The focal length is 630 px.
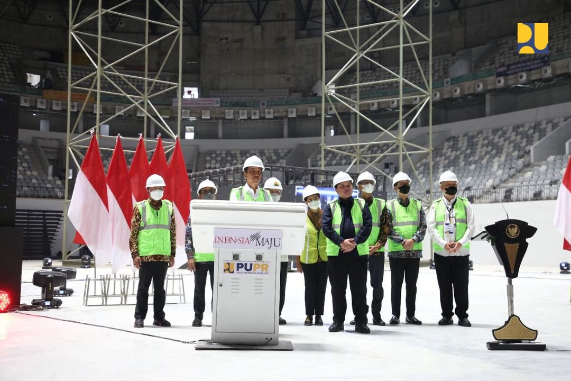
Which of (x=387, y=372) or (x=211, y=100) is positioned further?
(x=211, y=100)

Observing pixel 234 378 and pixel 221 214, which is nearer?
pixel 234 378

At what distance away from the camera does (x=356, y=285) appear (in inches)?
249

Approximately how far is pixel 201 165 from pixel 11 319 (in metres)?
31.5

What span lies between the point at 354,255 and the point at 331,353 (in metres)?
1.51

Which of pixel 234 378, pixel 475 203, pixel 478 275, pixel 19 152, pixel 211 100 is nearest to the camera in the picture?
pixel 234 378

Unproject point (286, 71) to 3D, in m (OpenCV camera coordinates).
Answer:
(0.08, -7.66, 40.38)

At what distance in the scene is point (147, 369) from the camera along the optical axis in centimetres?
424

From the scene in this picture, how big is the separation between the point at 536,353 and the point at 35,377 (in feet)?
12.4

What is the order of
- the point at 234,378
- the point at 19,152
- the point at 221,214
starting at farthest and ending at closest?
the point at 19,152 → the point at 221,214 → the point at 234,378

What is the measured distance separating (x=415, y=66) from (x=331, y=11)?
623cm

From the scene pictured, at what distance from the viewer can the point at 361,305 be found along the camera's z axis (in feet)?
20.7

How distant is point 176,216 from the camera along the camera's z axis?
416 inches

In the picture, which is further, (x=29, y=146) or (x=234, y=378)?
(x=29, y=146)

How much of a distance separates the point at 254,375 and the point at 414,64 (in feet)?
118

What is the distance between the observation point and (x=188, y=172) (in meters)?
38.6

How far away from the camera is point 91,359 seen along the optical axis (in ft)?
15.1

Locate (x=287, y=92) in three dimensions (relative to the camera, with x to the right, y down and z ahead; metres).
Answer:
(0.15, -6.30, 40.38)

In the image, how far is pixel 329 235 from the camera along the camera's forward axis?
6301 millimetres

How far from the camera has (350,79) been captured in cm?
3928

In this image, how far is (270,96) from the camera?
40531mm

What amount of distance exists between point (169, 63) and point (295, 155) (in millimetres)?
10378

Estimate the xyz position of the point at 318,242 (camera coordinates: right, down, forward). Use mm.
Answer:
(382, 602, 7266)
